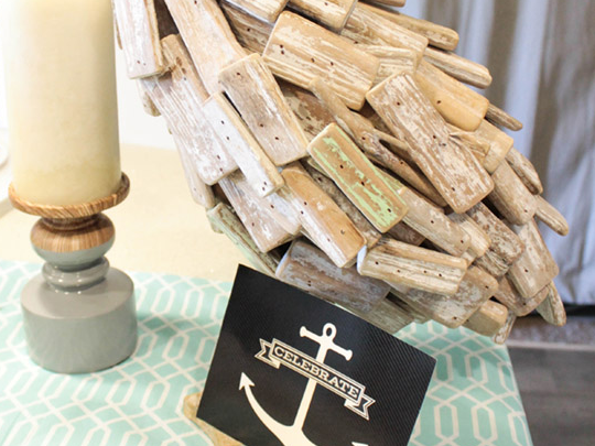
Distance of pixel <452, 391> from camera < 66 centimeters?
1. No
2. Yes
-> 1
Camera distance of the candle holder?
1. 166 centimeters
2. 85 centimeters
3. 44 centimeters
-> 2
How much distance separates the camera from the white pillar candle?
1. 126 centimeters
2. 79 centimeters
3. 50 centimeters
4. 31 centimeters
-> 2
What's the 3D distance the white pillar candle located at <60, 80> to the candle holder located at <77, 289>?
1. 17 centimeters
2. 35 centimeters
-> 1
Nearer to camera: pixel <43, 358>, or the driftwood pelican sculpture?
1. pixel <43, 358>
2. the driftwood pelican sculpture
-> 2
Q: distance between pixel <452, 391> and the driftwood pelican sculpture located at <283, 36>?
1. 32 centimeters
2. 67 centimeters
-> 1
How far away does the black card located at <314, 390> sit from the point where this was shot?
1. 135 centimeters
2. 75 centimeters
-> 2
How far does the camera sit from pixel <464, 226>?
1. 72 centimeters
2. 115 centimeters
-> 1
